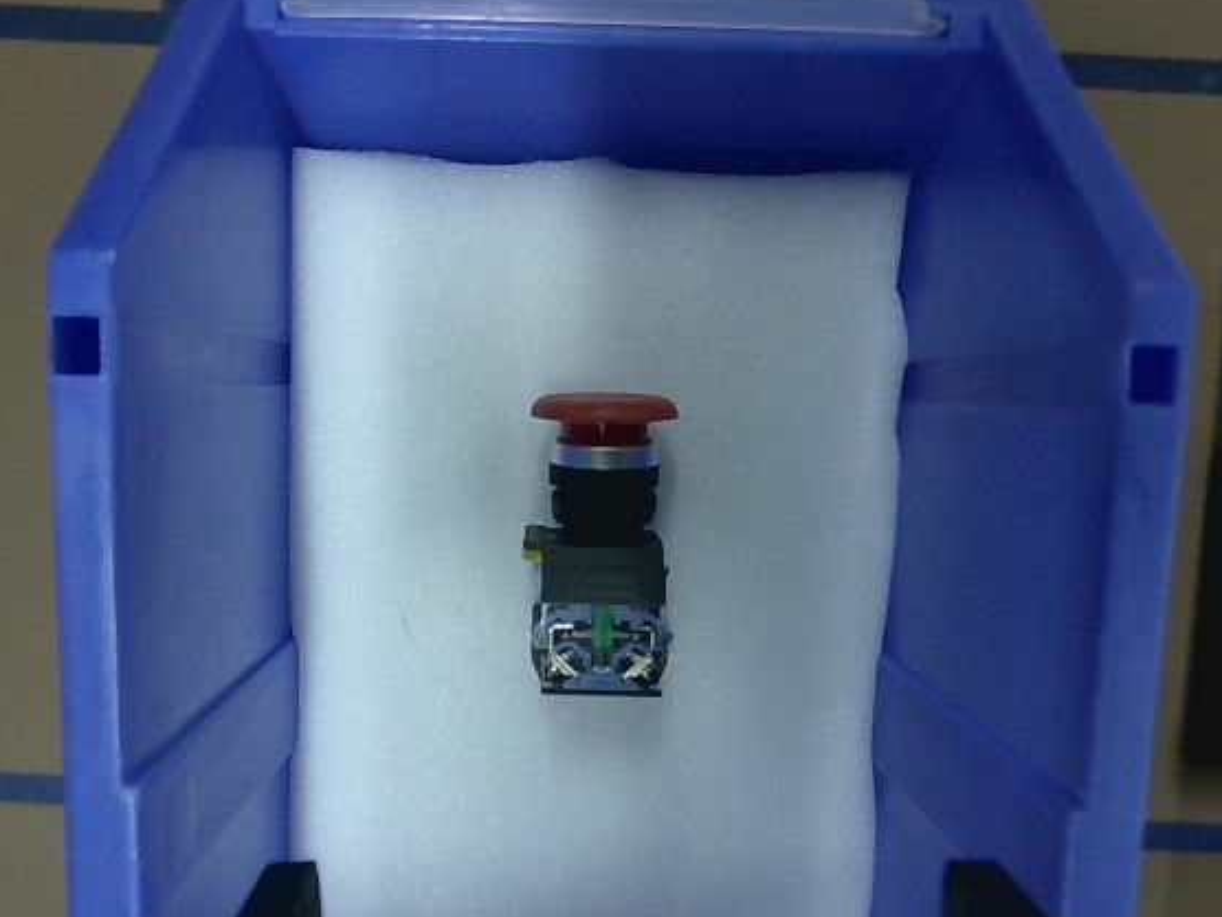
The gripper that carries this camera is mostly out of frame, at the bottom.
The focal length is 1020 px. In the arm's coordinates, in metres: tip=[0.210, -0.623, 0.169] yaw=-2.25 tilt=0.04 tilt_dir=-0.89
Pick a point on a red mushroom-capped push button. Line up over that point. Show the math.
Red mushroom-capped push button: at (596, 418)
Spot straight below the gripper: (609, 707)
Offset right in the picture ≈ -0.002 m
Offset up in the picture ≈ 0.076 m
Picture right, in the arm's axes = (cos(yaw), sin(yaw)) = (cos(-2.25), sin(-2.25)) = (-0.628, -0.778)
Picture up, in the arm's axes = (-sin(yaw), cos(yaw)) = (0.778, -0.628)
Move = offset right × picture right + offset up × picture up = -0.002 × (-0.628, -0.778) + 0.076 × (0.778, -0.628) = (0.060, -0.046) m
Target = tip + move = (0.210, -0.623) + (0.060, -0.046) = (0.270, -0.669) m
Length of the move = √(0.060² + (-0.046)²) = 0.076 m
Lined up to begin with (within 0.02 m)? 0.076 ≥ 0.02, so no
